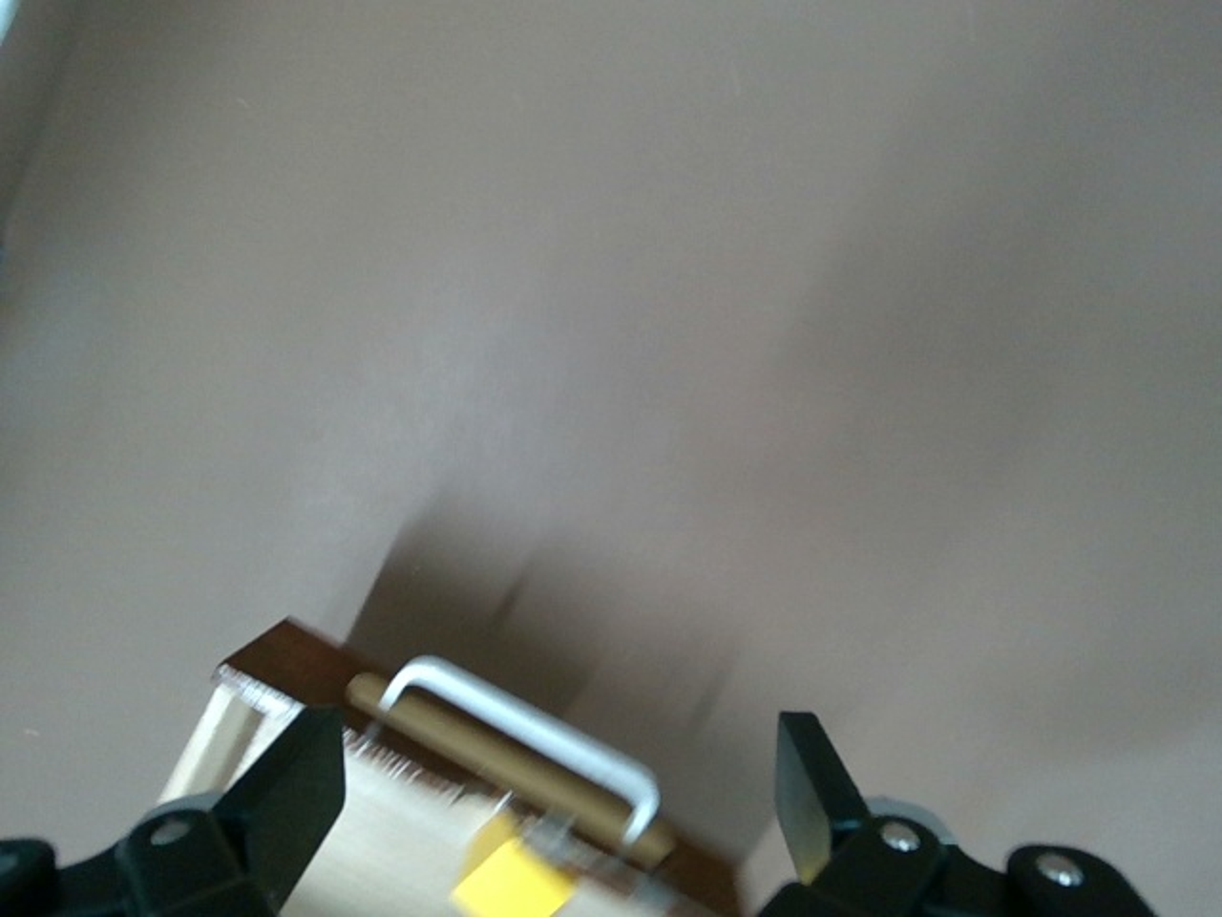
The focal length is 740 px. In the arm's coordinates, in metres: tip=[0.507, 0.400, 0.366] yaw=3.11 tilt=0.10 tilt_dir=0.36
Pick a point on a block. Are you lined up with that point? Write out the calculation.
Block: pixel (510, 883)
Where the gripper would land: (644, 464)
Gap right in the picture ≈ -0.070 m
Gap up in the picture ≈ -0.217 m
Picture right, in the arm's axes = (cos(yaw), sin(yaw)) = (cos(3.11), sin(3.11)) = (-1.000, 0.032)
Picture up, in the arm's axes = (-sin(yaw), cos(yaw)) = (-0.032, -1.000)
Move = gap right × picture right + gap up × picture up = -0.070 × (-1.000, 0.032) + (-0.217) × (-0.032, -1.000) = (0.077, 0.215) m
Target = tip + move = (0.507, 0.400) + (0.077, 0.215) = (0.584, 0.615) m
Distance to move = √(0.077² + 0.215²) = 0.228 m
Lined up (within 0.02 m)? 0.228 ≥ 0.02, so no
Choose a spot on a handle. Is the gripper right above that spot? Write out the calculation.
Handle: pixel (526, 723)
Where the gripper would land: (644, 464)
Gap right in the picture ≈ -0.060 m
Gap up in the picture ≈ -0.124 m
Picture right, in the arm's axes = (cos(yaw), sin(yaw)) = (cos(3.11), sin(3.11)) = (-1.000, 0.032)
Picture up, in the arm's axes = (-sin(yaw), cos(yaw)) = (-0.032, -1.000)
Move = gap right × picture right + gap up × picture up = -0.060 × (-1.000, 0.032) + (-0.124) × (-0.032, -1.000) = (0.064, 0.122) m
Target = tip + move = (0.507, 0.400) + (0.064, 0.122) = (0.571, 0.522) m
Distance to move = √(0.064² + 0.122²) = 0.138 m
Lined up (within 0.02 m)? 0.138 ≥ 0.02, so no
